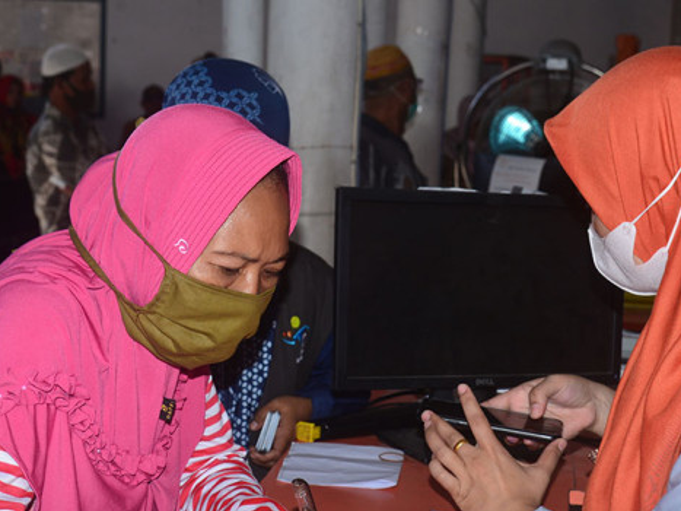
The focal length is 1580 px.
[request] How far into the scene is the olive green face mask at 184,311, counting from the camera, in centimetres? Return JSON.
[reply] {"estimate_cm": 149.5}
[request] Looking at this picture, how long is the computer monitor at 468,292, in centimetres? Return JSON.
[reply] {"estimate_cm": 35.7}
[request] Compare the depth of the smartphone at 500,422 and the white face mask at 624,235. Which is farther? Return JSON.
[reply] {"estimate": "smartphone"}
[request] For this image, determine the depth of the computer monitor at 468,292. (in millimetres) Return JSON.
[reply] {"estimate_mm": 1987}
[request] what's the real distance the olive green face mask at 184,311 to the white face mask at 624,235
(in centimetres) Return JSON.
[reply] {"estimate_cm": 42.6}
